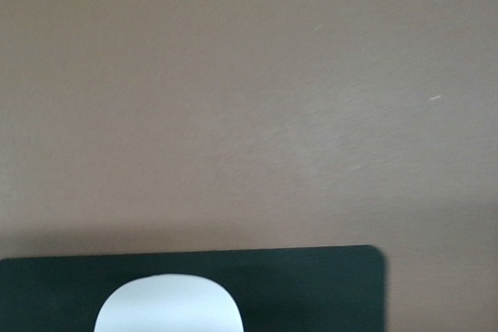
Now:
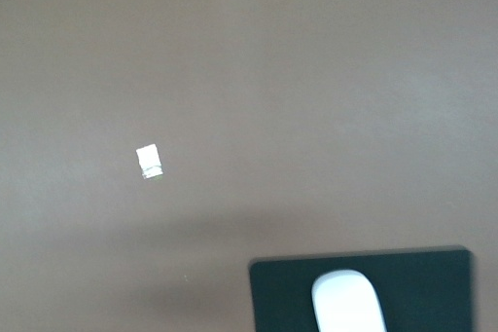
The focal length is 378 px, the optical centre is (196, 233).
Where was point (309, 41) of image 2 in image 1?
out of view
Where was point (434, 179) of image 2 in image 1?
[330, 126]
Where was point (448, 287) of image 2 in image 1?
[347, 329]
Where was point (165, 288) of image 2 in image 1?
out of view
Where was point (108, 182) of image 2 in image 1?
out of view
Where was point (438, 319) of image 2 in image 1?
out of view
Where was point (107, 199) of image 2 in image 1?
out of view
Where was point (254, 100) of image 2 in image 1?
out of view
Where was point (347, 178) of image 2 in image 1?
[178, 112]
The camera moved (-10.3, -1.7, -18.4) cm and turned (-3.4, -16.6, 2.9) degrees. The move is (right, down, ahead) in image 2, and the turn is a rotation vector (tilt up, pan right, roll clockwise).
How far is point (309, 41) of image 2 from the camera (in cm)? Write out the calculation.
In image 1: out of view, so can't triangulate
Estimated depth: about 34.2 cm
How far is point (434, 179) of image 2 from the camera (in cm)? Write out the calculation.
In image 1: (330, 126)
Lens distortion: small
Without the rotation = (330, 126) rotated by (3.4, 16.6, -2.9) degrees = (469, 70)
Parallax in y = 70 - 179 = -109 px
Pixels from centre = 70 - 233 = -163 px
Depth = (focal length * move down - pixels from centre * move ahead) / parallax = (378 * (-1.7) - (-163) * (-18.4)) / (-109) = (-642.6 - 2999.2) / (-109) = -3641.8 / (-109) = 33.4 cm
